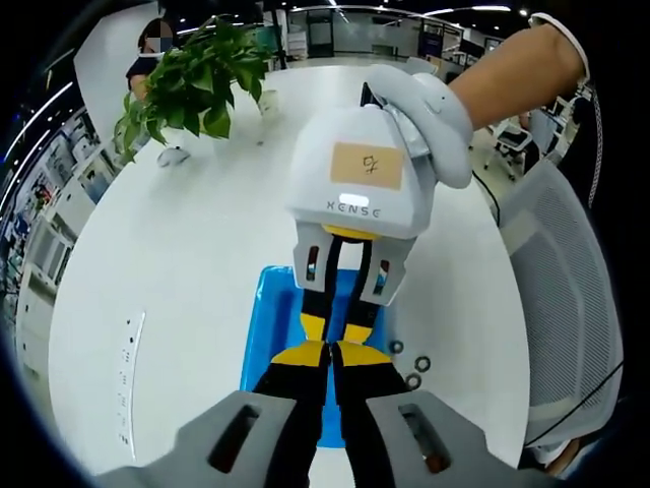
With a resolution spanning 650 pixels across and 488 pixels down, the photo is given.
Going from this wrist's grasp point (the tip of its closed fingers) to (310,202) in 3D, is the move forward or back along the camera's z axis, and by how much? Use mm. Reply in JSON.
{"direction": "back", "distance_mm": 35}

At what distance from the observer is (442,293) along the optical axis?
0.239m

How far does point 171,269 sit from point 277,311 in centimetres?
20.2

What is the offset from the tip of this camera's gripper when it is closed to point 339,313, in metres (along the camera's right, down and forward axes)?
(0.008, 0.020, 0.116)

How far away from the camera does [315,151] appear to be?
78 mm

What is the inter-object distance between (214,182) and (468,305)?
1.607 ft

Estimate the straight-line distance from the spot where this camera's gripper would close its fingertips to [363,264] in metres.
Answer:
0.066

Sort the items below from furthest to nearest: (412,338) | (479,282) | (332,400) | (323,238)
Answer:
(479,282) > (412,338) > (332,400) > (323,238)

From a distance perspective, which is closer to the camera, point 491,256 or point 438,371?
point 438,371

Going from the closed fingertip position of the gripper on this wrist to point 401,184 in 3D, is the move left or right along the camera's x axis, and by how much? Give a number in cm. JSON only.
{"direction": "right", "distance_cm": 2.3}

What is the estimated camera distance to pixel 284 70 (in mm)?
1116

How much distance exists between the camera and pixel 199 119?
0.325 meters

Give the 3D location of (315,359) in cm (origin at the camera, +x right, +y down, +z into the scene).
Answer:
(-0.6, 5.3, 8.9)

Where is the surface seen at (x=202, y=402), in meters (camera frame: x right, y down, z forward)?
(-0.150, 0.188, 0.169)

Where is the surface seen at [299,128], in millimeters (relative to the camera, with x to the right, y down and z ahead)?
(-77, -294, 488)

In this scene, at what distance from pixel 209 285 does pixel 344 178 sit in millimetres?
261

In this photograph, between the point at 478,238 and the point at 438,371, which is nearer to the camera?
the point at 438,371

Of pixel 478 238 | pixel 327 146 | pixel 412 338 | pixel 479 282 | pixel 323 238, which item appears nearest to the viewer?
pixel 327 146

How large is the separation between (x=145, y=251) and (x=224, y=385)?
11.50 inches

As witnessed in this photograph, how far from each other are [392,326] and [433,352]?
59mm

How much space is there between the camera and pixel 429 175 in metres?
0.093

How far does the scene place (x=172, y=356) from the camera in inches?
7.76

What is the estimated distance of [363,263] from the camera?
0.161 metres

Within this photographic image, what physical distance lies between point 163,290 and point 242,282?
0.145m

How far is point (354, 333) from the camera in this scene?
15.9 cm

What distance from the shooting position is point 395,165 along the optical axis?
0.072 meters
